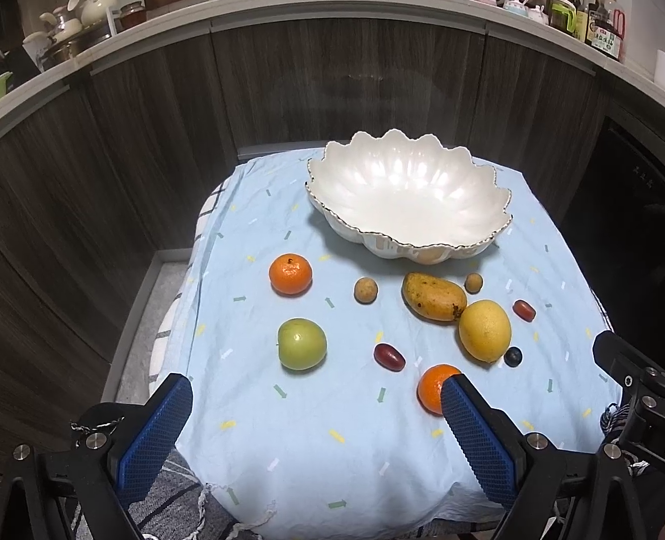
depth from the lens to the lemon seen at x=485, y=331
Around 26.1 centimeters.
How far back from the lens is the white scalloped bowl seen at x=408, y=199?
Looks like 45.7 centimeters.
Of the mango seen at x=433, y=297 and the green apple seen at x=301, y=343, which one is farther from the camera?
The mango is the farther one.
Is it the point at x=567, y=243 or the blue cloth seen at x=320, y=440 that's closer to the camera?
The blue cloth seen at x=320, y=440 is closer to the camera.
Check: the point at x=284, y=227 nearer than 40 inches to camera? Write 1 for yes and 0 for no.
1
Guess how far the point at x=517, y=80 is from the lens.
Estimated at 53.5 centimeters.
